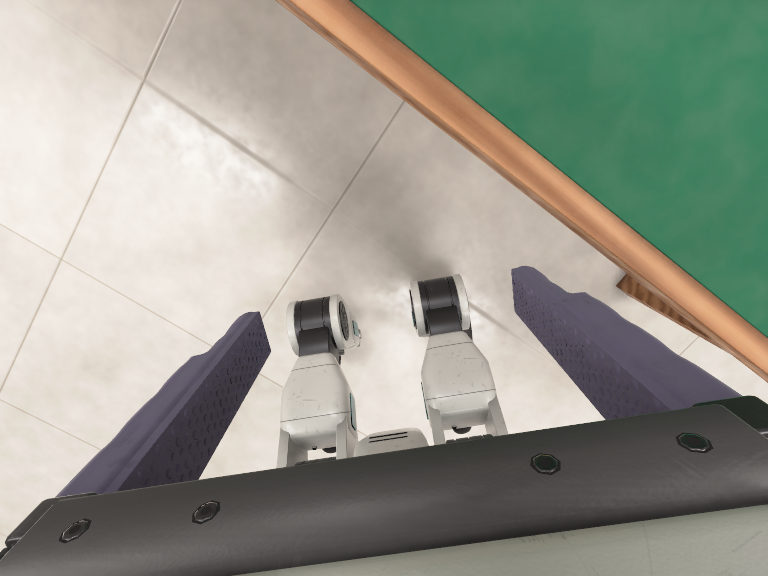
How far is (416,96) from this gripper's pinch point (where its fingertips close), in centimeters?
26.0

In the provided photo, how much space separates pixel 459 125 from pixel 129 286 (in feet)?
4.06

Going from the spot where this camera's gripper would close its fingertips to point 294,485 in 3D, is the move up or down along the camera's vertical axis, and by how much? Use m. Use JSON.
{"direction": "down", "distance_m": 0.023}

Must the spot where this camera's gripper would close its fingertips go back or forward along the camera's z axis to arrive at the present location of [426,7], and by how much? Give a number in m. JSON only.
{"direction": "forward", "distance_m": 0.145}

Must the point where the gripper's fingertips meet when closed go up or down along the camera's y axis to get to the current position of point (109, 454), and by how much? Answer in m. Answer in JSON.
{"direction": "down", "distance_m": 0.033}

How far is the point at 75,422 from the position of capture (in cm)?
141.4

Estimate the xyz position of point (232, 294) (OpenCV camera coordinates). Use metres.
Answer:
(-0.477, 0.020, 1.266)

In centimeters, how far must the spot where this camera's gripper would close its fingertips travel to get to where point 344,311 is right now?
68.5

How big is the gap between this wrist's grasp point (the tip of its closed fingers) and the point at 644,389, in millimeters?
127

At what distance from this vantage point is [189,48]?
1052 mm

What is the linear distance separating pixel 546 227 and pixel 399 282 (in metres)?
0.47

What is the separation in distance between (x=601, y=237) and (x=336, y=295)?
538mm

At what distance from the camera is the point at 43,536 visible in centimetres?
7.1

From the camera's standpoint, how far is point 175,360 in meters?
1.34

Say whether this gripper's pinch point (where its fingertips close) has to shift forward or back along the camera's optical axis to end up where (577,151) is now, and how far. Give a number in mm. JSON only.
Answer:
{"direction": "forward", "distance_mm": 183}

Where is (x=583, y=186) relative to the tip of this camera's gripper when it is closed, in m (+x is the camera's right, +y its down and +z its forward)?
(0.197, -0.113, 0.193)

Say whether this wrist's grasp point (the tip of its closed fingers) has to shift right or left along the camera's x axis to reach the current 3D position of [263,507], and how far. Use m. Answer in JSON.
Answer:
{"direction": "left", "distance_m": 0.022}

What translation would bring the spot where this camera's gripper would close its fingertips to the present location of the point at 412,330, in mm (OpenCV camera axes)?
(91, 126, 1098)

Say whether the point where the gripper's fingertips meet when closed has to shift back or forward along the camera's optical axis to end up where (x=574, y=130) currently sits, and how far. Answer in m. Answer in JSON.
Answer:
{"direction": "forward", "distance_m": 0.177}

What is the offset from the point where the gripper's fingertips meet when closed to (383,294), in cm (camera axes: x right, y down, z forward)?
(-0.3, 0.8, 105.9)
